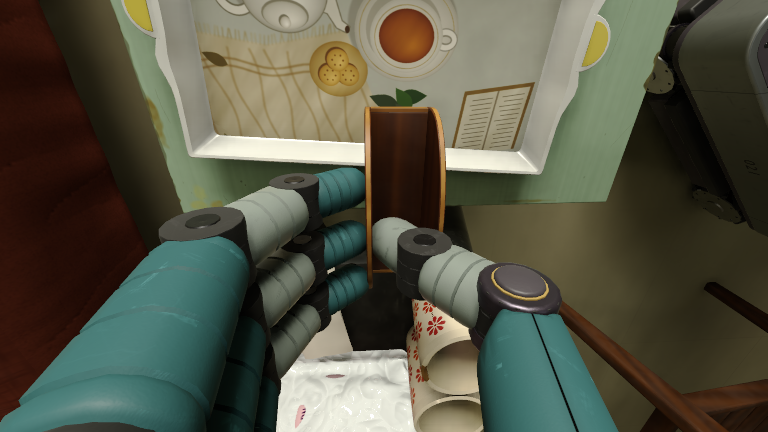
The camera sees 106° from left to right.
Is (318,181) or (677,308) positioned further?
(677,308)

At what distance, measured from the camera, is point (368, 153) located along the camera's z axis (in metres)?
0.170

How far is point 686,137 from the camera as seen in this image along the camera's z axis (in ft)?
2.282

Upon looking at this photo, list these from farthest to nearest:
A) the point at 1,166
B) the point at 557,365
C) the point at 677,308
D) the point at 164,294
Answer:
the point at 677,308 → the point at 1,166 → the point at 557,365 → the point at 164,294

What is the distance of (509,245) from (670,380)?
1.142m

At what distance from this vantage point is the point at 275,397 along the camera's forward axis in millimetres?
136

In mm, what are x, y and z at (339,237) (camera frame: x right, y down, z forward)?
(-28, 13, 181)

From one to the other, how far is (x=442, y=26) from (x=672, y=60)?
2.159ft

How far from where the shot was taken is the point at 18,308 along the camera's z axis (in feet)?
1.398

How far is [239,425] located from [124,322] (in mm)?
47

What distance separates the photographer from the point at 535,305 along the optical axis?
0.384 ft

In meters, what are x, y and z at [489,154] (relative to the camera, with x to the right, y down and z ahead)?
(0.113, -0.066, 0.313)

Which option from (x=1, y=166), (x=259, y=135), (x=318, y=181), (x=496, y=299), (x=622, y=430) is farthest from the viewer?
(x=622, y=430)

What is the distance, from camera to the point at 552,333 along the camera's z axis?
104 millimetres

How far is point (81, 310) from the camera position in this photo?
0.502m

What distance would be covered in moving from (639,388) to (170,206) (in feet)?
4.323

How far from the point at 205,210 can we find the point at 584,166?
37.3 centimetres

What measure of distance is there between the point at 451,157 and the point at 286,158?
166 mm

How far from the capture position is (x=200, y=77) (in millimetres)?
268

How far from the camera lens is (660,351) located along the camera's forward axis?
1.205 m

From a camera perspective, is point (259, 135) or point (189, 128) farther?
point (259, 135)

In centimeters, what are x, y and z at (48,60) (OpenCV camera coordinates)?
(-52.2, -24.2, 45.5)

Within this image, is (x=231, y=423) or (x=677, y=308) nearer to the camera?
(x=231, y=423)
